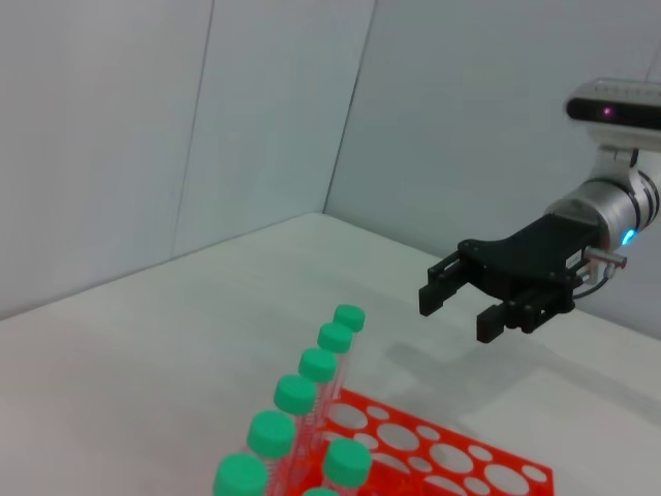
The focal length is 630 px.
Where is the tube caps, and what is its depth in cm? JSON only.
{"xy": [318, 365], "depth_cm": 35.4}
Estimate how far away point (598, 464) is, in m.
0.545
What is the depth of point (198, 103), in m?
0.637
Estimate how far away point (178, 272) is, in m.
0.684
